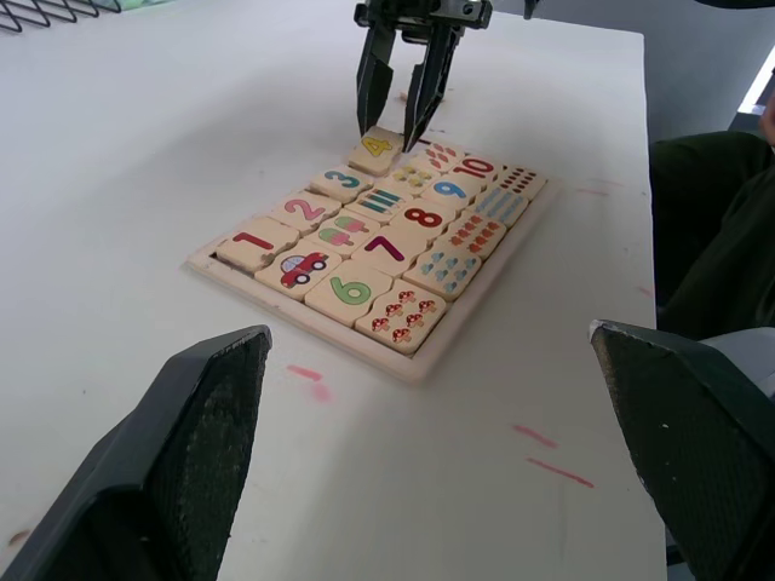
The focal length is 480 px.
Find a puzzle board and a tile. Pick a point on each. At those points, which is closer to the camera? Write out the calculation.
Puzzle board: at (378, 259), depth ≈ 23.4 cm
Tile: at (405, 315), depth ≈ 20.6 cm
Compare the depths: 20.6 < 23.4
Closer to the camera: tile
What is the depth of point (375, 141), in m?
0.32
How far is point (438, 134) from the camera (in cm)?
36.3
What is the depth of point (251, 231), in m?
0.24
